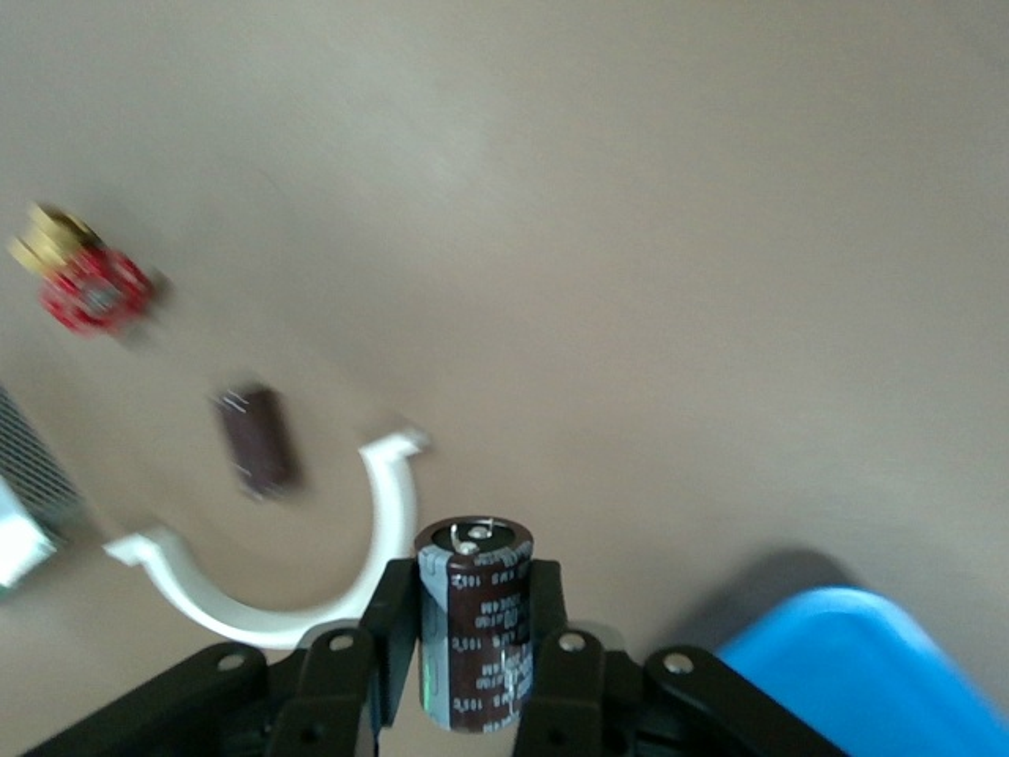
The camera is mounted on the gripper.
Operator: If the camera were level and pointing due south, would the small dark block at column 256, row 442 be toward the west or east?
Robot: east
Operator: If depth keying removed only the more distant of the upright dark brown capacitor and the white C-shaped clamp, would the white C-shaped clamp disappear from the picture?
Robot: yes
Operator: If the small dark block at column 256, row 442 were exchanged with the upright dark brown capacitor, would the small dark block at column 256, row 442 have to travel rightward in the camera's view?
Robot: yes
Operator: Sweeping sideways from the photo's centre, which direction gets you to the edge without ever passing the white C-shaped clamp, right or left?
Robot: right
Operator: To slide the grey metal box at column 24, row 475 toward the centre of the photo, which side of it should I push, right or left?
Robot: left
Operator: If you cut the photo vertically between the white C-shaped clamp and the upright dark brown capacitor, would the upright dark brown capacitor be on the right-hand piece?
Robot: yes
